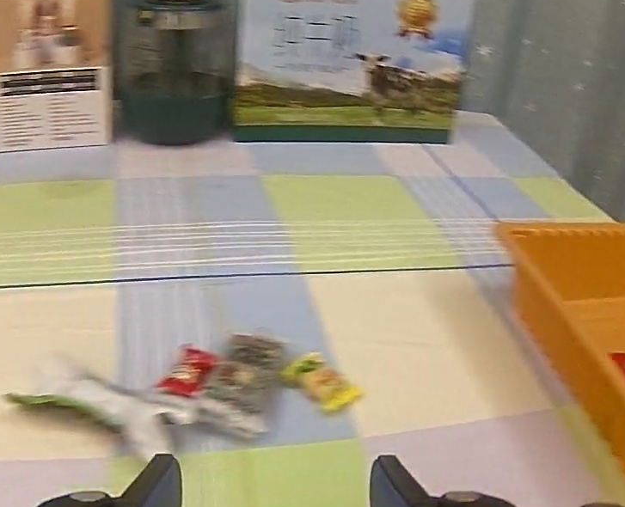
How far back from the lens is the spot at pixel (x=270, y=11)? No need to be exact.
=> 66 cm
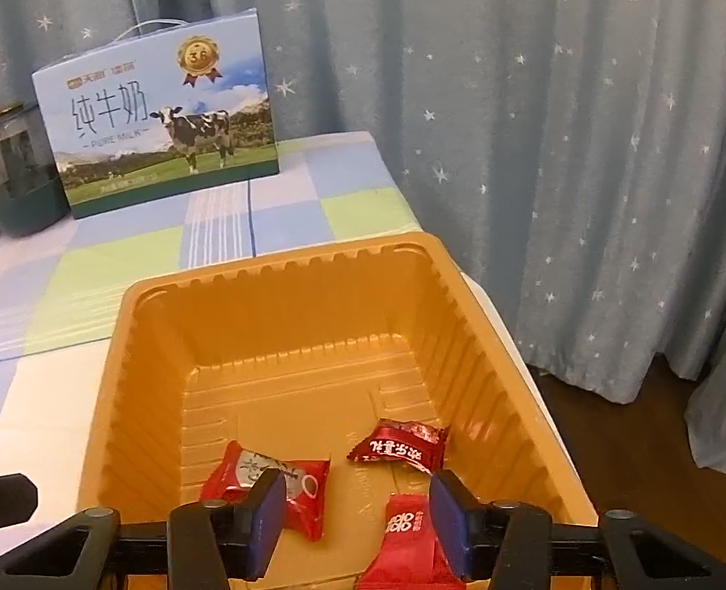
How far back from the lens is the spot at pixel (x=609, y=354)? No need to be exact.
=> 117 cm
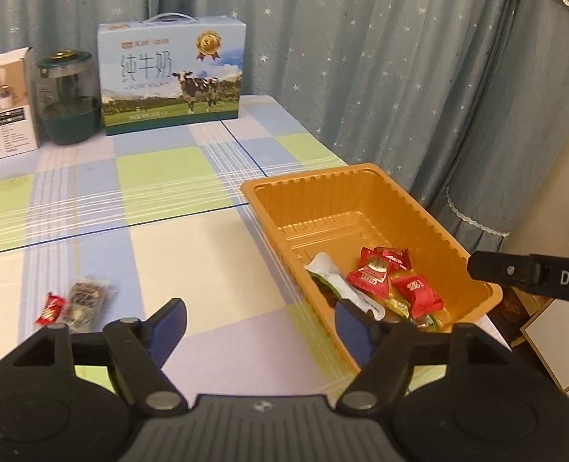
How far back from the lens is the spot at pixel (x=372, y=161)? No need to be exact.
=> 128 cm
